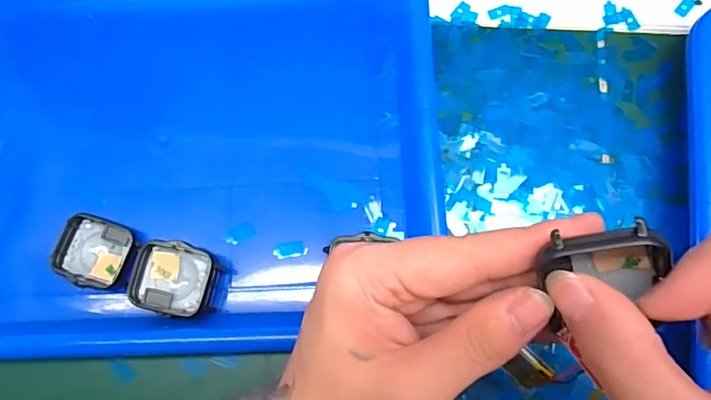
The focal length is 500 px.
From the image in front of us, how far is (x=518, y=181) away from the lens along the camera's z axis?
0.294 meters

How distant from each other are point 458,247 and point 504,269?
1.6cm

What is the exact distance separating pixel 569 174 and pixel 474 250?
0.163 m

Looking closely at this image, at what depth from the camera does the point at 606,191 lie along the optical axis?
29.2 centimetres

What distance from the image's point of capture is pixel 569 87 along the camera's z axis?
0.307 metres

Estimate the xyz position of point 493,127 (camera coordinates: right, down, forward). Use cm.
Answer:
(8.4, -4.4, 30.3)

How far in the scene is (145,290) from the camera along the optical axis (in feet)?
0.909

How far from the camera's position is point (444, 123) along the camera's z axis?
305mm

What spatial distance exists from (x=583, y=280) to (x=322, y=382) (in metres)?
0.092

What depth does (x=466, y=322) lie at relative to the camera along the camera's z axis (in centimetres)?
16.7

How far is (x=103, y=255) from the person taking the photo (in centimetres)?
29.4

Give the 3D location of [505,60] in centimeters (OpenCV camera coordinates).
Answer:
(9.5, -8.9, 31.6)

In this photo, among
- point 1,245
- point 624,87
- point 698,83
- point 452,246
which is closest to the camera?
point 452,246

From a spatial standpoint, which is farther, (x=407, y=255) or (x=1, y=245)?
(x=1, y=245)

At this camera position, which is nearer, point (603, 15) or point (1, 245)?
point (603, 15)

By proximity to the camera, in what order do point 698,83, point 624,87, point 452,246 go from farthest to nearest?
point 624,87
point 698,83
point 452,246

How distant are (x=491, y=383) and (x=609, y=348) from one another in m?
0.140

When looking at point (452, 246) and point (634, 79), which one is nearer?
point (452, 246)

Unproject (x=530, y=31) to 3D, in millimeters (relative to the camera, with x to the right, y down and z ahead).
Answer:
(112, -108, 320)

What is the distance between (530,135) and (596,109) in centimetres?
4.5

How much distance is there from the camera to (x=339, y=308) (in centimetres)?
17.0

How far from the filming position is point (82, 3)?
1.097 ft

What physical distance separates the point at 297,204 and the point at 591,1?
230 mm
